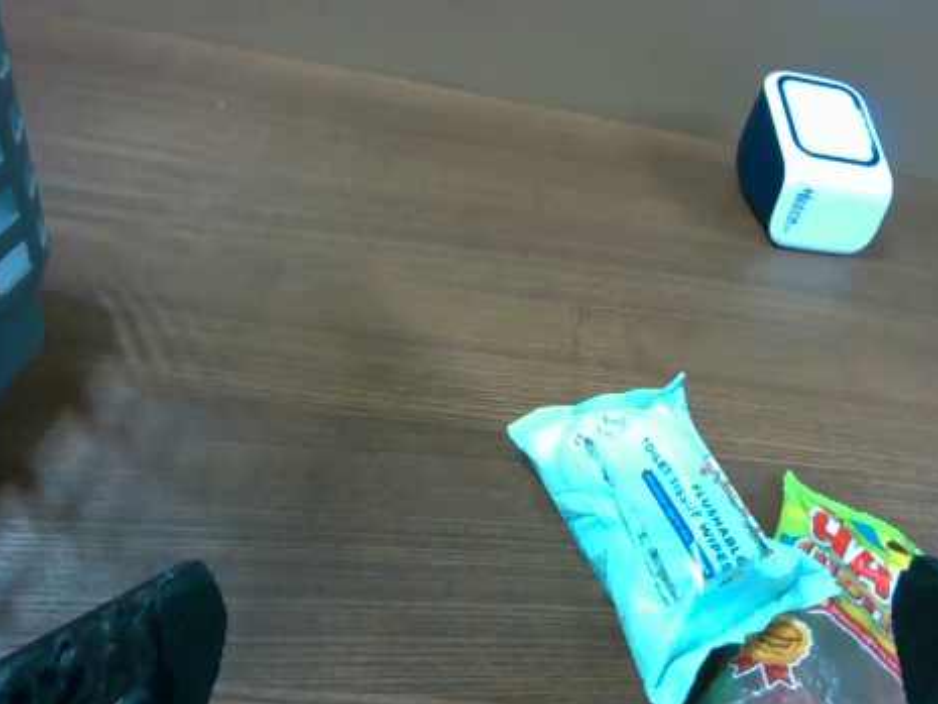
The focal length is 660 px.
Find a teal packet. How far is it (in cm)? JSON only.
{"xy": [702, 577], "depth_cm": 22.0}
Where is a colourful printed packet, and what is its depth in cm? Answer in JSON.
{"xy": [813, 672], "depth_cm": 21.6}
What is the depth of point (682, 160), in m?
0.56
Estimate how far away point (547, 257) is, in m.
0.41
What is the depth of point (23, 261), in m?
0.24
